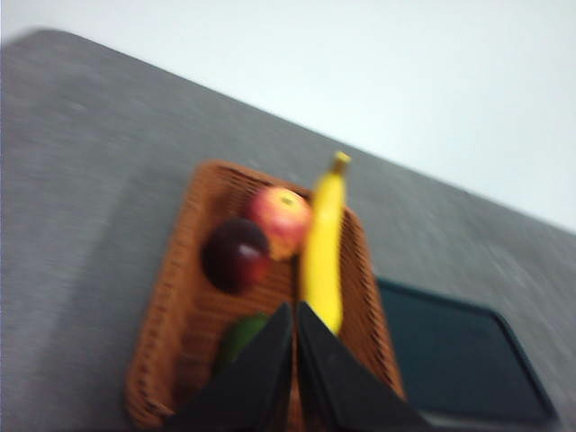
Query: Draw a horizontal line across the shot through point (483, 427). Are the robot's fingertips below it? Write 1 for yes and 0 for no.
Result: 0.
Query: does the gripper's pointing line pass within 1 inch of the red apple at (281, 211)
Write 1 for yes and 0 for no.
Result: 0
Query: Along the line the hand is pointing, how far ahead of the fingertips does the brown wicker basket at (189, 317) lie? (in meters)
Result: Roughly 0.185 meters.
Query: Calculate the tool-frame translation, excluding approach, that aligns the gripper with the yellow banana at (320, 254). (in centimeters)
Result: Aligning the claw with the yellow banana at (320, 254) in the gripper's frame takes 2.5 centimeters right and 10.9 centimeters down.
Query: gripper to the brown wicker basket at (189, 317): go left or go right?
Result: My answer: left.
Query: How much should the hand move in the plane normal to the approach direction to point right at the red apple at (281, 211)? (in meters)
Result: To line the gripper up with the red apple at (281, 211) in its own frame, it should move 0.014 meters left and 0.065 meters down.
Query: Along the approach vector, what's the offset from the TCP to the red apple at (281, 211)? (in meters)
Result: Roughly 0.271 meters.
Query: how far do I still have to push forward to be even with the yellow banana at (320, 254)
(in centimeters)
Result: 26.8 centimeters along the approach axis.
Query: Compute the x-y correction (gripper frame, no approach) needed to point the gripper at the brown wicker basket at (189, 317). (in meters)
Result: The gripper should go 0.089 meters left and 0.127 meters down.
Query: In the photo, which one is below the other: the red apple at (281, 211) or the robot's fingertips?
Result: In the photo, the robot's fingertips are below the red apple at (281, 211).
